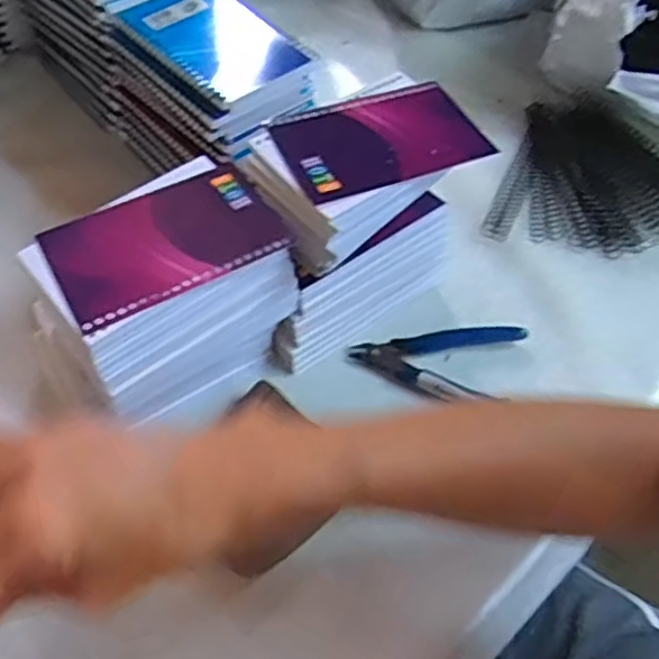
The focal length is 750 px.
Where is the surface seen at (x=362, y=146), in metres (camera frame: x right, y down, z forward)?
(0.020, -0.115, 0.461)

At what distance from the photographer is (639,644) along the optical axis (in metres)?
0.57

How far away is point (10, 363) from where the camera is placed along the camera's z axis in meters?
0.46

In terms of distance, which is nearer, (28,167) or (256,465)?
(256,465)

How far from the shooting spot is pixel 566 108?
66.8cm

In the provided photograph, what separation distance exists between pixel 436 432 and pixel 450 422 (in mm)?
12

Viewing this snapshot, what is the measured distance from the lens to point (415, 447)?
0.32 metres

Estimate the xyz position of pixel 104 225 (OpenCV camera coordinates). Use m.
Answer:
(-0.131, -0.061, 0.424)

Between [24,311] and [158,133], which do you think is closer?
[24,311]

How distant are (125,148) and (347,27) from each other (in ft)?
0.90

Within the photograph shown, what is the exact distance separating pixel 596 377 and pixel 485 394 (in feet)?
0.29

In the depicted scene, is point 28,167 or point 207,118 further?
point 28,167

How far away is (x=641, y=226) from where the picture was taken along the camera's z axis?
60.2 cm

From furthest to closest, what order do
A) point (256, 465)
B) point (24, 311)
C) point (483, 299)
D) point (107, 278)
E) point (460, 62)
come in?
point (460, 62), point (483, 299), point (24, 311), point (107, 278), point (256, 465)

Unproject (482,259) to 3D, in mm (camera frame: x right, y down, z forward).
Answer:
(111, -53, 560)

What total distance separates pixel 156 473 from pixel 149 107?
351 millimetres

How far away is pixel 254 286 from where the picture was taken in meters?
0.44

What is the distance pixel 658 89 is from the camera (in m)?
0.61

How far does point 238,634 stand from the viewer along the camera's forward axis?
402 mm

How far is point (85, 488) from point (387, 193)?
257mm

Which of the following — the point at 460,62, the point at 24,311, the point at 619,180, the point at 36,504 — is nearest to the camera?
the point at 36,504

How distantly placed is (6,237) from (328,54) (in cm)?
37.4

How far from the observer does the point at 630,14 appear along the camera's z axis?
0.59m
